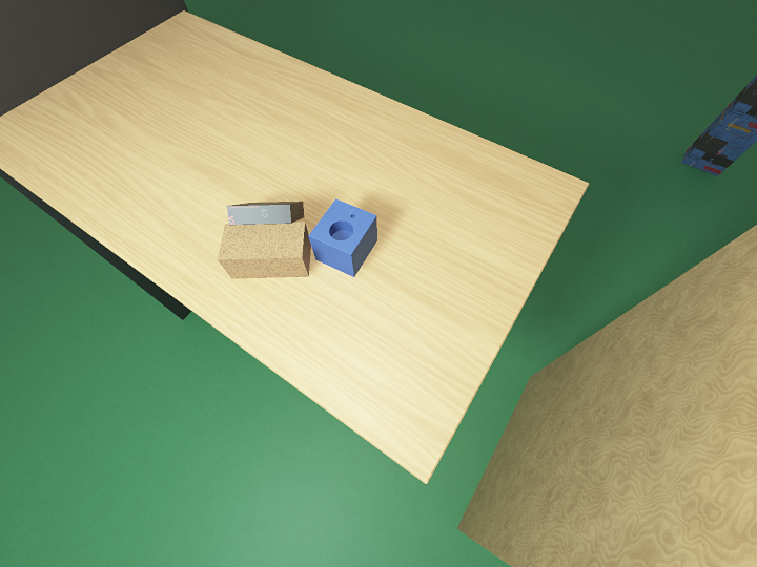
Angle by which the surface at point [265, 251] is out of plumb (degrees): 90°
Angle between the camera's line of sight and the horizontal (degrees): 62°
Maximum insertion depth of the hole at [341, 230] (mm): 23 mm
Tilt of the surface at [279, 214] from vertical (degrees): 47°
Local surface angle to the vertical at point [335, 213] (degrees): 90°
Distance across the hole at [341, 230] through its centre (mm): 35 mm
